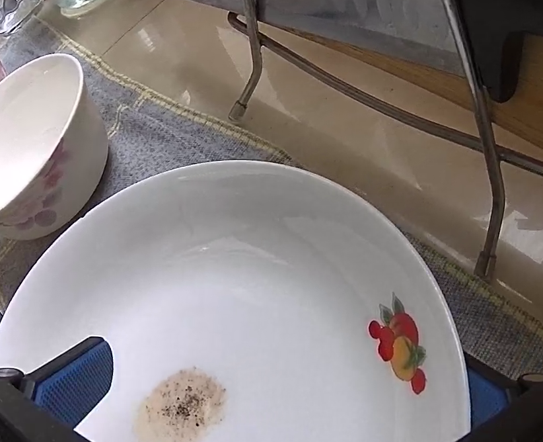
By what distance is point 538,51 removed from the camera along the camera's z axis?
0.350ft

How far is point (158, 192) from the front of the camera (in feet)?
0.549

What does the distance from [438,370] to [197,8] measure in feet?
0.974

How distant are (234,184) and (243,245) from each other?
20 mm

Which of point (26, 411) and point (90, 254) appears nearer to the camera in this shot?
point (26, 411)

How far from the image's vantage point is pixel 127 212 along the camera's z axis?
17.0 cm

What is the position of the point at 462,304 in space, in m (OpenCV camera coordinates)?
(0.068, 0.029, 0.164)

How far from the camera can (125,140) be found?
0.271 meters

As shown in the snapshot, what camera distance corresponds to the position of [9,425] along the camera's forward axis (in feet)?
0.218

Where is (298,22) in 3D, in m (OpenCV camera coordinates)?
(0.010, -0.075, 0.175)

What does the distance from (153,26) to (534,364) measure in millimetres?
315

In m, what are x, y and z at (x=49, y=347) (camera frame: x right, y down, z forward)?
(-0.081, 0.046, 0.163)

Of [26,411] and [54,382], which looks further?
[54,382]

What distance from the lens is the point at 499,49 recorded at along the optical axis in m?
0.109

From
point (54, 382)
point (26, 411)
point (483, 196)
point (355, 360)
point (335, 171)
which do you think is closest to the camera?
point (26, 411)

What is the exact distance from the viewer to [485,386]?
95 mm

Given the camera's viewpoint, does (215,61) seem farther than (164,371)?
Yes

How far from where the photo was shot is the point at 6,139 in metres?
0.268

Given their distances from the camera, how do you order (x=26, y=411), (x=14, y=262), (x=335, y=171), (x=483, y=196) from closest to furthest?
1. (x=26, y=411)
2. (x=483, y=196)
3. (x=335, y=171)
4. (x=14, y=262)

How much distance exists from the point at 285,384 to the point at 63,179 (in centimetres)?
14.8

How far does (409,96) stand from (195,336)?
0.456 ft

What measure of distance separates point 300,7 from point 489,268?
115 millimetres

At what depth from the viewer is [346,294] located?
139 millimetres
